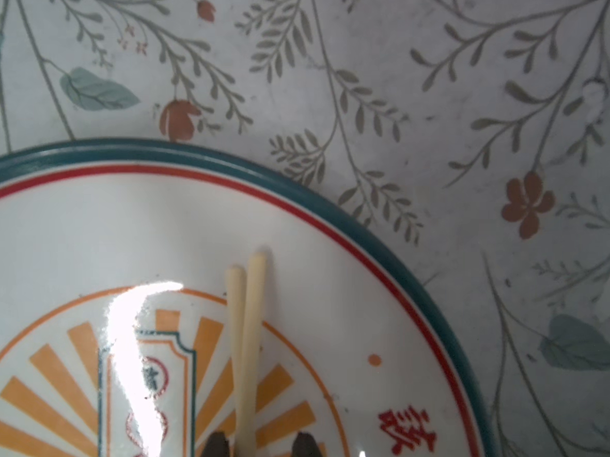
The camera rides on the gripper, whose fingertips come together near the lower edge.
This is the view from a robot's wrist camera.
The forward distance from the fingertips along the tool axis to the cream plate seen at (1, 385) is 0.013 m.
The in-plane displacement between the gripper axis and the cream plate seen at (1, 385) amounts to 0.078 m left and 0.010 m up.
